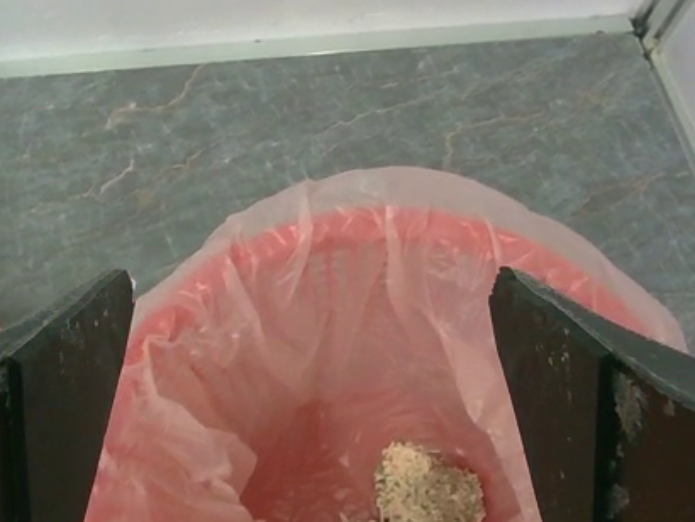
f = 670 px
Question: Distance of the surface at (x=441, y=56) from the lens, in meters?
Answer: 0.614

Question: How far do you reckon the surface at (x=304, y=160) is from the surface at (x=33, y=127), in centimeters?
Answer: 24.0

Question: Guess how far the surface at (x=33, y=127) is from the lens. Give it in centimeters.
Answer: 55.8

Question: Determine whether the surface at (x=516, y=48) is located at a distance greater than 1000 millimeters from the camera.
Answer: nope

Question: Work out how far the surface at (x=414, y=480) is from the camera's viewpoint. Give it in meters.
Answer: 0.452

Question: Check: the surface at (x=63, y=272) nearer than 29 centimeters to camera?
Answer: nope

